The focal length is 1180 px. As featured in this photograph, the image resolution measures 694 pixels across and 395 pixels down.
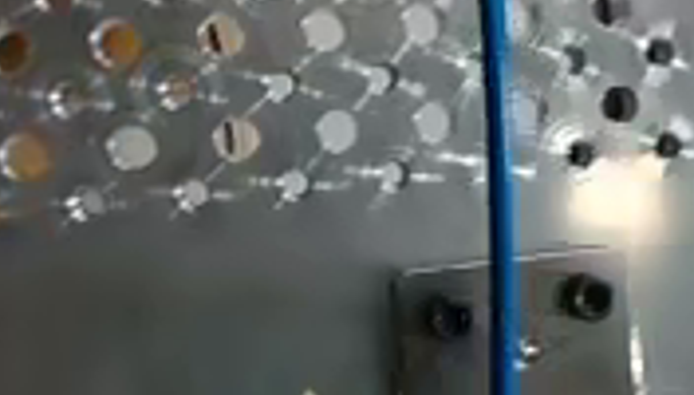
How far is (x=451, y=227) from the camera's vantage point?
0.249 m

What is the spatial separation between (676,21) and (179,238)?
114 mm

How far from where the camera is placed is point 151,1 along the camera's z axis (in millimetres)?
243

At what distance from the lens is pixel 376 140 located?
0.812 ft

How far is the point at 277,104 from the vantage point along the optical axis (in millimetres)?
245

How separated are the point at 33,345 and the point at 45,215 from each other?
2.6cm

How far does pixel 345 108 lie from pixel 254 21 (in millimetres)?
24

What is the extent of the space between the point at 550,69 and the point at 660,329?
62mm

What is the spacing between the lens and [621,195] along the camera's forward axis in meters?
0.253

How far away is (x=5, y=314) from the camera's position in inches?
9.54

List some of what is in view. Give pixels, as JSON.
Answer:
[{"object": "blue cable", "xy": [494, 100]}]

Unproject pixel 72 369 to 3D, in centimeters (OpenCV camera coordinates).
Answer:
(-5.4, 3.4, 24.4)

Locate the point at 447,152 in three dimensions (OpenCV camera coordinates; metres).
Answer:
(0.021, -0.010, 0.249)

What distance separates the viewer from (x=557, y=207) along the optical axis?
0.251 m

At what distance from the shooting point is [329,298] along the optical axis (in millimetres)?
248
